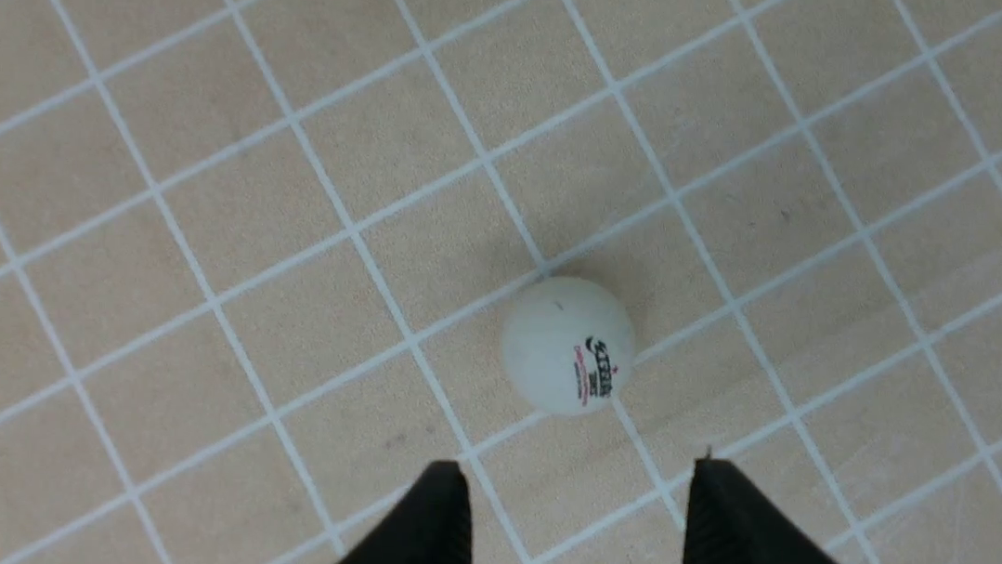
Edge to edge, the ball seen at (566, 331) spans 0.037m.
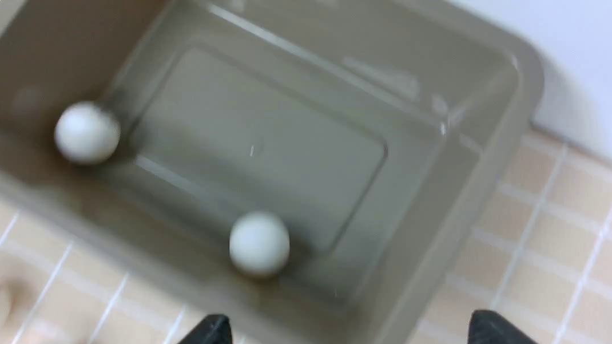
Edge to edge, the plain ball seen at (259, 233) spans 0.039m.
